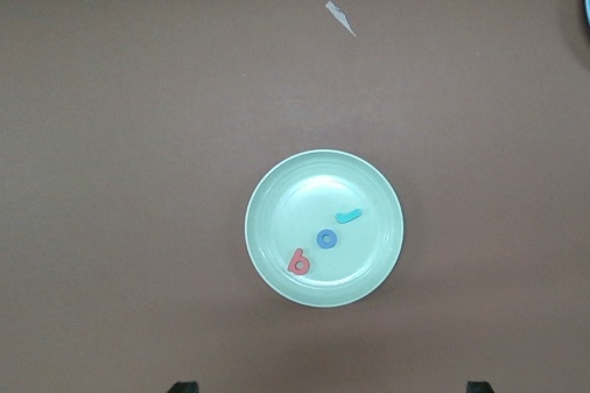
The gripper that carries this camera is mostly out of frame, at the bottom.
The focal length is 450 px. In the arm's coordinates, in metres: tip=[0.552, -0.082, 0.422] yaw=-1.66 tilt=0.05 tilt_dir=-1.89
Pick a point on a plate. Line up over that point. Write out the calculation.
Plate: at (324, 216)
Going straight down, the gripper lands at: (338, 236)
Offset right in the picture ≈ -0.017 m
Offset up in the picture ≈ 0.027 m
Picture right, in the arm's axes = (cos(yaw), sin(yaw)) = (cos(-1.66), sin(-1.66)) = (-0.089, -0.996)
Picture up, in the arm's axes = (-sin(yaw), cos(yaw)) = (0.996, -0.089)
Move = offset right × picture right + offset up × picture up = -0.017 × (-0.089, -0.996) + 0.027 × (0.996, -0.089) = (0.028, 0.015) m
New position = tip + move = (0.552, -0.082) + (0.028, 0.015) = (0.580, -0.067) m
Distance to move = √(0.028² + 0.015²) = 0.032 m
Lined up to begin with (within 0.02 m)? 0.032 ≥ 0.02, so no
